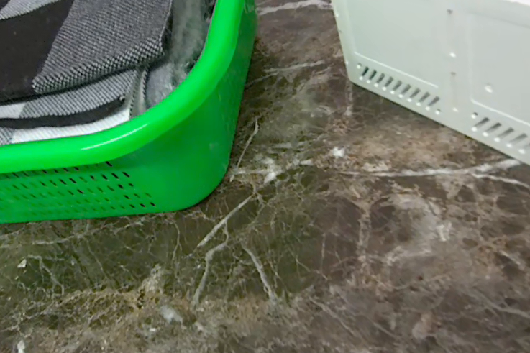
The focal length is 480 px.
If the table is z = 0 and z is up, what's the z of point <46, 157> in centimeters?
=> 9.6 cm
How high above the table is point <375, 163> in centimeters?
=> 0.0 cm
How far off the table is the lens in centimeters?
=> 22.3 cm
